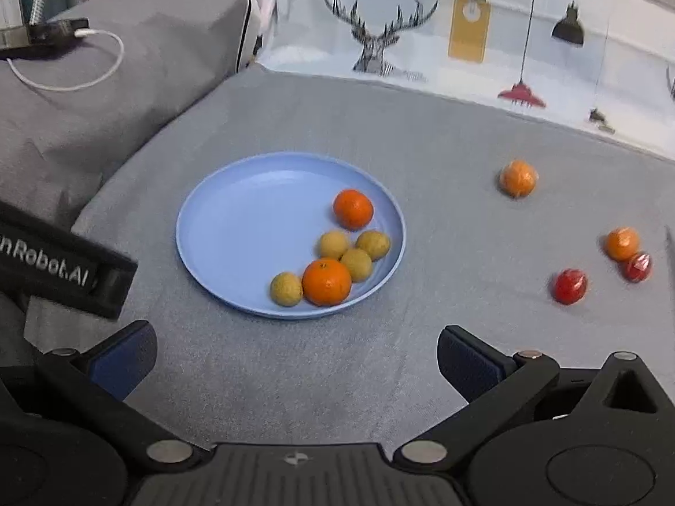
Of the orange at pixel (326, 280) and the blue plate, the lower depth value goes to the orange.
The true width of the orange at pixel (326, 280) is 0.037 meters.
Seen from the camera, the red fruit at pixel (570, 285) lies at a depth of 0.321 meters.
